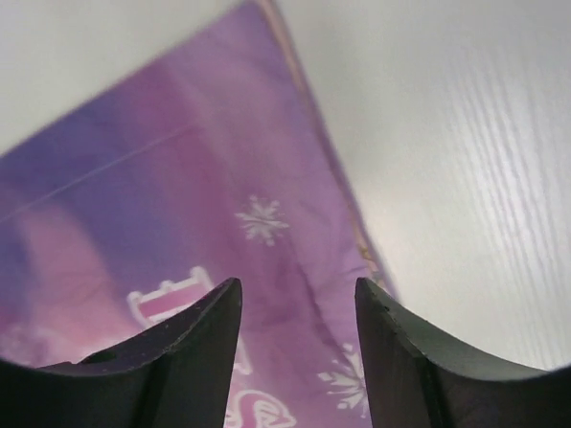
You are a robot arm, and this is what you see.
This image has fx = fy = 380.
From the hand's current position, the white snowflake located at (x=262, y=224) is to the left.
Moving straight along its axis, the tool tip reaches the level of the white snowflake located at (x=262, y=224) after 9.2cm.
